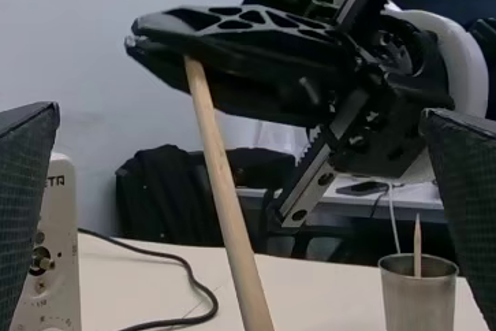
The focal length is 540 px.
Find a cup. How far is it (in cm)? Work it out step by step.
Location: (417, 319)
Opposite edges: (386, 318), (452, 318)
Apparent size = 452 - 386 = 66 px
True size: about 5.1 cm
Distance from the camera = focal length * true size / apparent size = 540 * 5.1 / 66 = 41.7 cm
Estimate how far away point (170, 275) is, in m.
0.666
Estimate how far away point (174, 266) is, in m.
0.701
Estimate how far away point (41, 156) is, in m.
0.093
